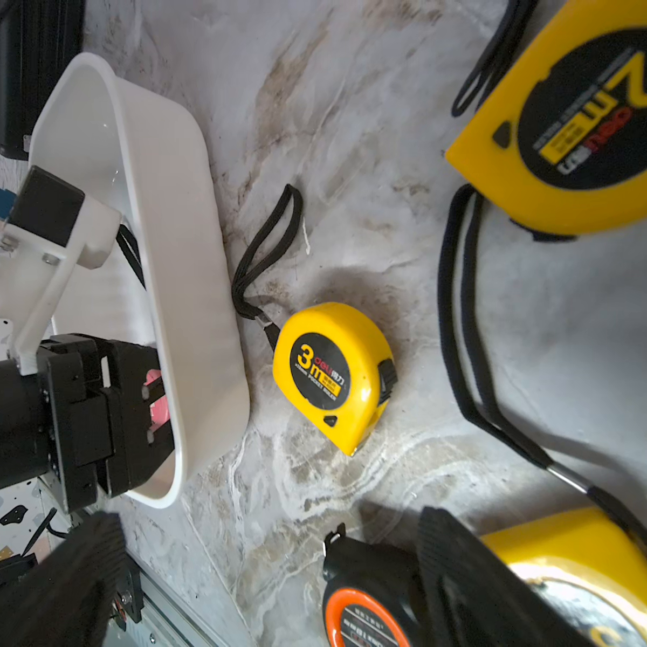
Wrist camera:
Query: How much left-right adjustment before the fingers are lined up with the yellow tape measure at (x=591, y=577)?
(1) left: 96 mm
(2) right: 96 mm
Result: 2
